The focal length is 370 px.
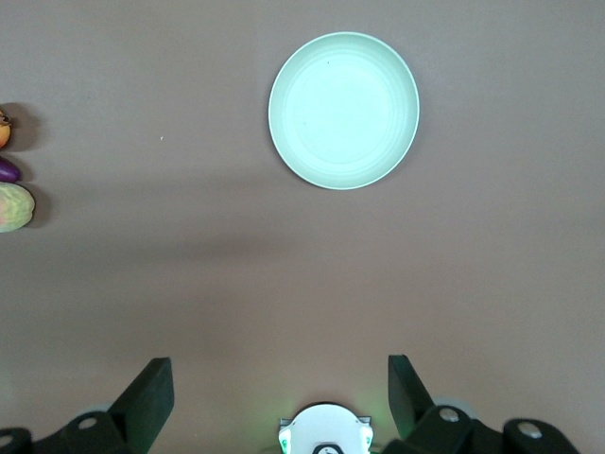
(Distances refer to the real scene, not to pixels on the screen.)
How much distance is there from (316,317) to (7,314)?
565 mm

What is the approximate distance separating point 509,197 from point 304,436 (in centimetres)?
56.1

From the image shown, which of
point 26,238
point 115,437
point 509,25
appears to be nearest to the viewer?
point 115,437

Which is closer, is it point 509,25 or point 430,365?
point 509,25

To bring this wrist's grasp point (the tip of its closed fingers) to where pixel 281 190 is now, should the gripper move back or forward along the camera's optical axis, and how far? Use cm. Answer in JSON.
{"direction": "forward", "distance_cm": 43.7}

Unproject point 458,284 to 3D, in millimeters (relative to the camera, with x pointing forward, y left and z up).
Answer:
(651, -274, -100)

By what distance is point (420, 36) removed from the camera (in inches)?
21.10

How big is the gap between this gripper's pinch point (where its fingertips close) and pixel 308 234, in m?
0.463

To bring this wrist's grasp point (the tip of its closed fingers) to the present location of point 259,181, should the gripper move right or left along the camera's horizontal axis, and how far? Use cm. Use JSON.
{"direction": "left", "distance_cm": 6.3}

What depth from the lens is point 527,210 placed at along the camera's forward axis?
2.010 feet

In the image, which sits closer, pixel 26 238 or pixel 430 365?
pixel 26 238

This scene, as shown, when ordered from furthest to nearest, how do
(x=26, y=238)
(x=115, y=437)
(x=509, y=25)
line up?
1. (x=26, y=238)
2. (x=509, y=25)
3. (x=115, y=437)

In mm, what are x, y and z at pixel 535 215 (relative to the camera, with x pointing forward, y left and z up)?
(615, -391, 23)

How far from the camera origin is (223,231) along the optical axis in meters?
0.621

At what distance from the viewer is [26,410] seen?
72.2cm

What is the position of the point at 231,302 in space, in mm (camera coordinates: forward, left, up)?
(659, 133, -133)

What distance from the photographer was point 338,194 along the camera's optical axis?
1.980 feet

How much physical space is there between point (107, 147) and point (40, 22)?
0.626ft

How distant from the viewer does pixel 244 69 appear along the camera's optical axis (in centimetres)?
54.8

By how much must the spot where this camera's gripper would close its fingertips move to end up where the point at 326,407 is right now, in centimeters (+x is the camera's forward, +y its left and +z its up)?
(55.0, -5.4, -29.0)

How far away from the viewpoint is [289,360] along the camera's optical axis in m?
0.695

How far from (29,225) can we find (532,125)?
84.3cm

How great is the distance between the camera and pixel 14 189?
1.857 ft

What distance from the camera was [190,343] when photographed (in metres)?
0.683

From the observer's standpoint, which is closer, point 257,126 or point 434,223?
point 257,126

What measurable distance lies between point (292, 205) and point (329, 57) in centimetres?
23.3

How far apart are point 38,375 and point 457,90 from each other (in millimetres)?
910
